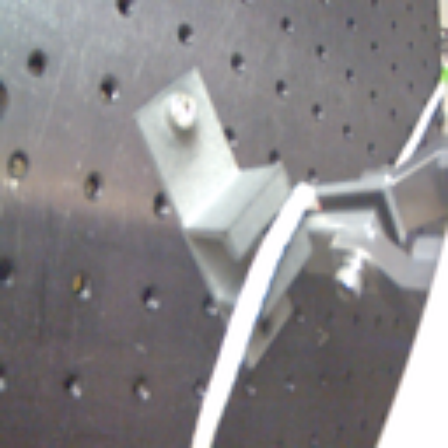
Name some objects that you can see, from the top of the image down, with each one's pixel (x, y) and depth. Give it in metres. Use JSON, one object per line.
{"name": "silver screw", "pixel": [183, 106], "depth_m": 0.118}
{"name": "grey metal bracket", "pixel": [225, 208], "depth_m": 0.116}

